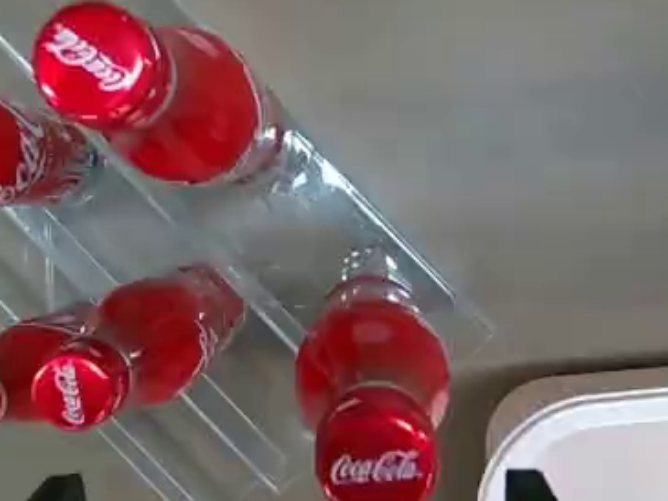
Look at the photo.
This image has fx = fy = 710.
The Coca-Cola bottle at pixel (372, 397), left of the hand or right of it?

right

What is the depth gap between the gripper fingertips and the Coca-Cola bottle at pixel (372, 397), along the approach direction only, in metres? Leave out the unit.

0.011

